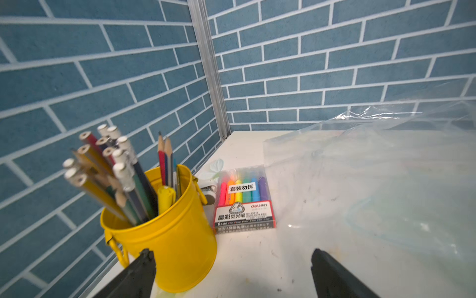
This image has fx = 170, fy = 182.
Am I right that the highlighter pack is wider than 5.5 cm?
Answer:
Yes
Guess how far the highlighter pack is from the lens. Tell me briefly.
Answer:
The highlighter pack is at a depth of 27.0 cm.
